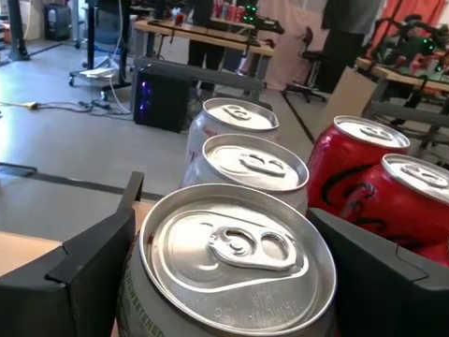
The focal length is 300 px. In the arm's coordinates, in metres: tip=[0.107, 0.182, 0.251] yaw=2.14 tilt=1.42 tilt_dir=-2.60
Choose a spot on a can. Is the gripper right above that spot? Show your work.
Can: pixel (226, 255)
Where the gripper would land: (221, 224)
Gap right in the image ≈ -0.004 m
Gap up in the image ≈ -0.028 m
Image right, in the arm's axes = (cos(yaw), sin(yaw)) = (cos(2.14), sin(2.14)) = (-0.539, 0.842)
Image up, in the arm's axes = (-sin(yaw), cos(yaw)) = (-0.842, -0.539)
Move = gap right * image right + gap up * image up = -0.004 * (-0.539, 0.842) + (-0.028) * (-0.842, -0.539) = (0.026, 0.012) m
Target = tip + move = (0.107, 0.182) + (0.026, 0.012) = (0.133, 0.194) m
Distance to move = sqrt(0.026^2 + 0.012^2) = 0.029 m
Lined up (within 0.02 m)? 0.029 >= 0.02, so no
